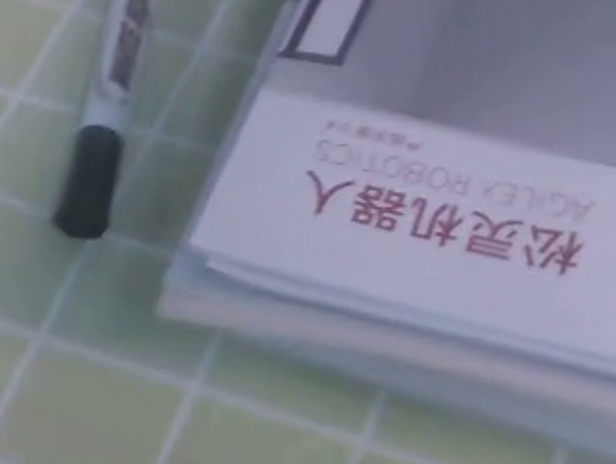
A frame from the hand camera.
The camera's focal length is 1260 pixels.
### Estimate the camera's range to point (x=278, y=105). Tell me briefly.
I'd estimate 0.323 m.

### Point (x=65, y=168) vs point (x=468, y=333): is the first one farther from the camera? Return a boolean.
true

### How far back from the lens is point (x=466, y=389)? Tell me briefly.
0.314 m from the camera.

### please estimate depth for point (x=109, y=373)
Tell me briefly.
Point (x=109, y=373) sits about 0.344 m away.

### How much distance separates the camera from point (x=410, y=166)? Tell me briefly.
Approximately 0.312 m.

